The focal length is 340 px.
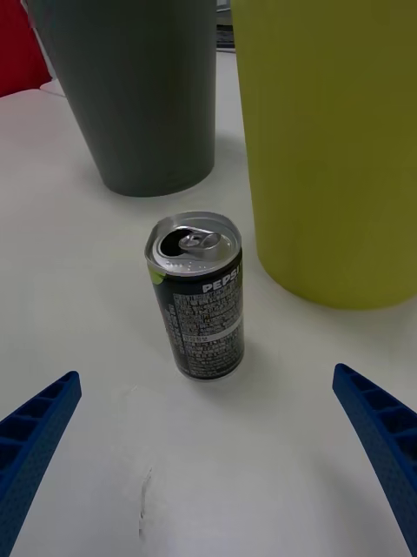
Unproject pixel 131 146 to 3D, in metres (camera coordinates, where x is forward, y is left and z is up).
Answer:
(0.373, 0.080, 0.147)

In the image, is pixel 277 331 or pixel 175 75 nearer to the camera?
pixel 277 331

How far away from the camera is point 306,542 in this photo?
165 mm

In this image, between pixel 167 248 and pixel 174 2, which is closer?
pixel 167 248

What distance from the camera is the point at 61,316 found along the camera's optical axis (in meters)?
0.28

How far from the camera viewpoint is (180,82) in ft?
1.11

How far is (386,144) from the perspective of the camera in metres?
0.17

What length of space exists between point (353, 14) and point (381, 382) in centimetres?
20.2

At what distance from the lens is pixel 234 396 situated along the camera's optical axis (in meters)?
0.22

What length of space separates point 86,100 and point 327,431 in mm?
364

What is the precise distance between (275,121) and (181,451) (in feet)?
0.66

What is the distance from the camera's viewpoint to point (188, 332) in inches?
7.67

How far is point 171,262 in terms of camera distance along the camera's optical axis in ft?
0.56

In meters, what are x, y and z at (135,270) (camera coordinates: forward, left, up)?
(0.323, 0.065, 0.010)

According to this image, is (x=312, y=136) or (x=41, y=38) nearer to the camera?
(x=312, y=136)

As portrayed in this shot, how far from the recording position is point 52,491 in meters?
0.19

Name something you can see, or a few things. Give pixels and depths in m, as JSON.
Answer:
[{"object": "can", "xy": [197, 296], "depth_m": 0.172}]

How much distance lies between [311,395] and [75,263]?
24.6cm
